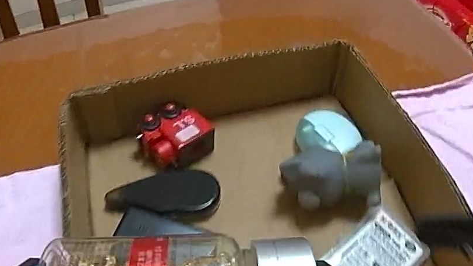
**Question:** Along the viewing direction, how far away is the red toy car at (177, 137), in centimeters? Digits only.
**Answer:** 33.7

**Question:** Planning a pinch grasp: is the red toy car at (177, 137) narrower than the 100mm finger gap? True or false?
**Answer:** true

